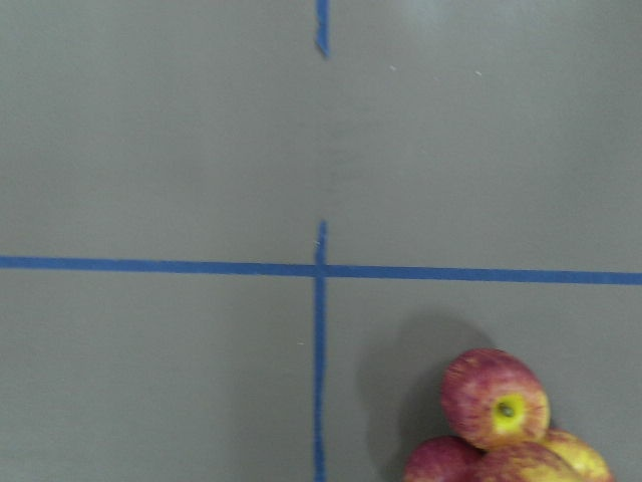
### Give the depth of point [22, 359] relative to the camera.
Estimated at 0.382 m.

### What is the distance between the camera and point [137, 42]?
It's about 0.380 m away.

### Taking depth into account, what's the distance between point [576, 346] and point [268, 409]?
Just about 0.257 m.

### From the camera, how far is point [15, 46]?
Estimated at 0.380 m.

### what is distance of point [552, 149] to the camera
0.380 m or so.

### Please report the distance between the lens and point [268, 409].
Roughly 0.381 m.

